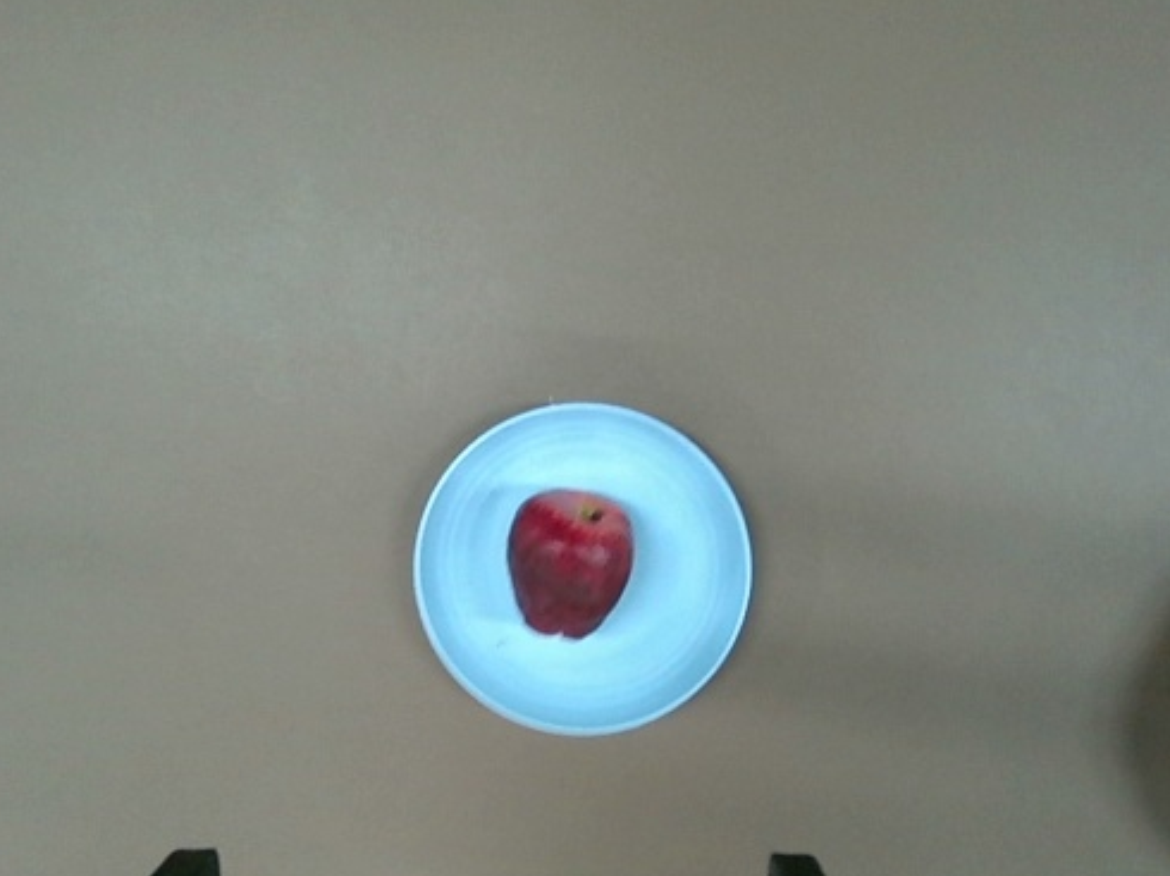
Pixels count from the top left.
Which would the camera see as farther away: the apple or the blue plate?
blue plate
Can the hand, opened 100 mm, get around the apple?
Yes.
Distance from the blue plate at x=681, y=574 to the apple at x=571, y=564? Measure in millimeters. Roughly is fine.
102
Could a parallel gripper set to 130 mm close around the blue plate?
No.
